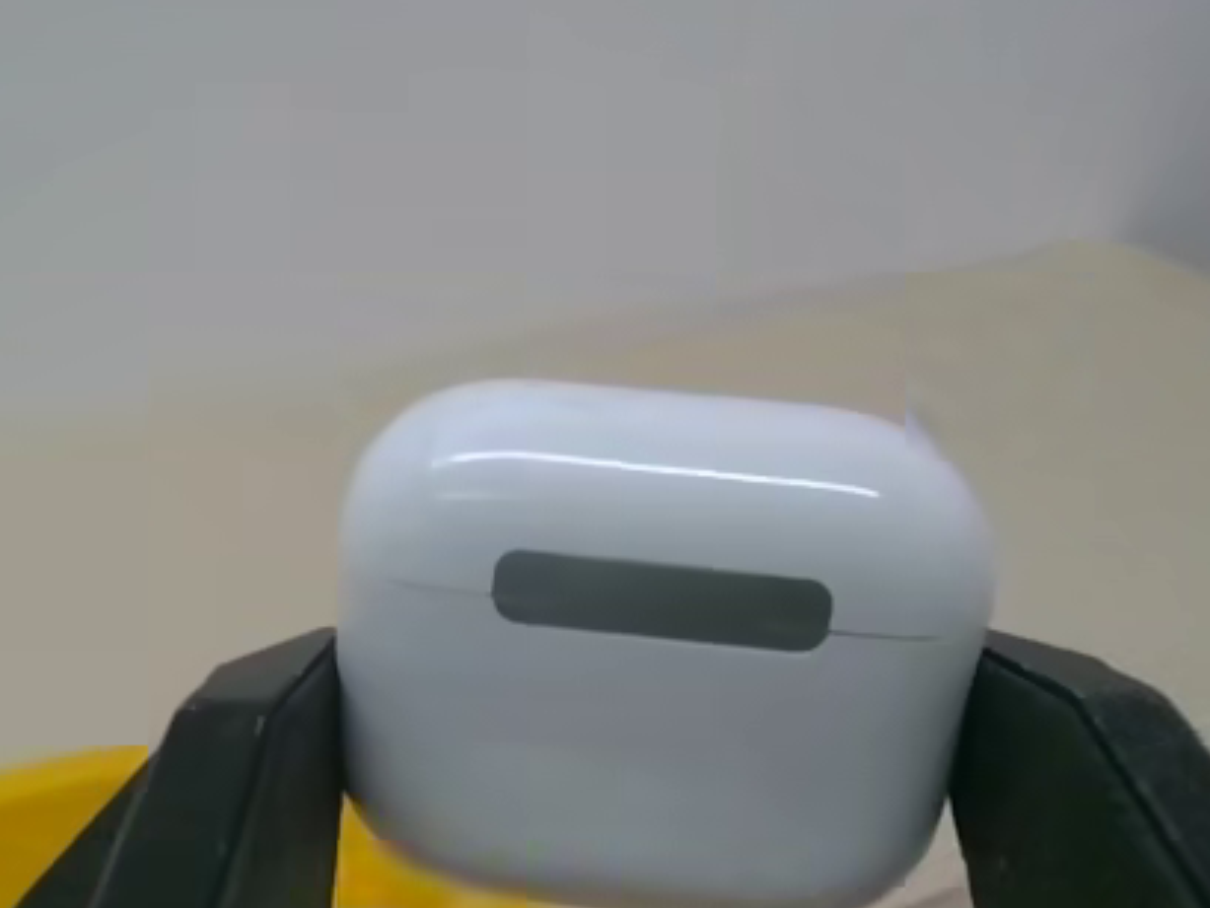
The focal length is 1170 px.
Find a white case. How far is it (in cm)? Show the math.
Pixel: (661, 634)
Edge pixels: (343, 620), (970, 683)
Apparent span = √((970 − 343)² + (683 − 620)²) = 630 px
Real span ≈ 4.8 cm
Depth = focal length × real span ÷ apparent span = 1170 × 4.8 ÷ 630 = 8.9 cm
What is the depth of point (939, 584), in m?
0.08
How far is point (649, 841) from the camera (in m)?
0.09
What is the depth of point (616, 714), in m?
0.09
